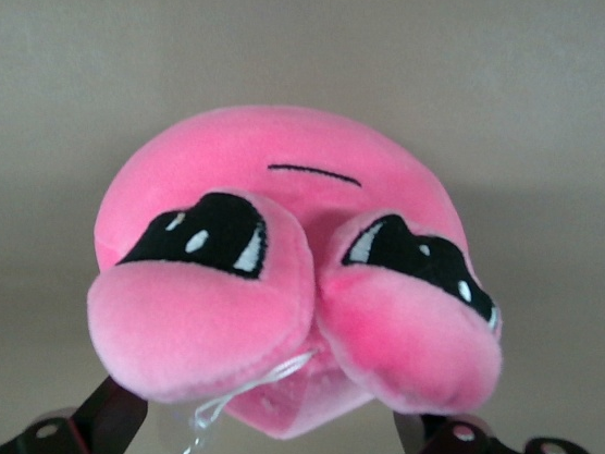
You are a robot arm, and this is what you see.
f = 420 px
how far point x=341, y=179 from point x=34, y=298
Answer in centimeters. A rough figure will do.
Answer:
About 24 cm, straight-line.
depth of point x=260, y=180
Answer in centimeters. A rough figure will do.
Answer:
18 cm or so.
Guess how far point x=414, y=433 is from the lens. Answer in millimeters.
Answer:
Roughly 122 mm from the viewpoint.
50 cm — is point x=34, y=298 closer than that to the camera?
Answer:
Yes
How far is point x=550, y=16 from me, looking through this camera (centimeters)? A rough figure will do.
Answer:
Somewhere near 26 cm.
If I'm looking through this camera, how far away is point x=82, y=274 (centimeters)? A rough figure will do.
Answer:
It's 29 cm away.
